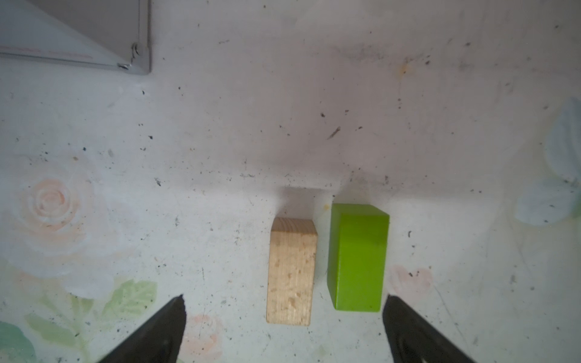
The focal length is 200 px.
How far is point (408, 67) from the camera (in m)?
0.14
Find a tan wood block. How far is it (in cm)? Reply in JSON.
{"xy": [293, 233], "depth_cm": 12.4}
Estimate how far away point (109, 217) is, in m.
0.16
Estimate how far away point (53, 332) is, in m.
0.17
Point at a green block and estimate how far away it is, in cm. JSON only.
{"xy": [360, 223], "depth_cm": 12.3}
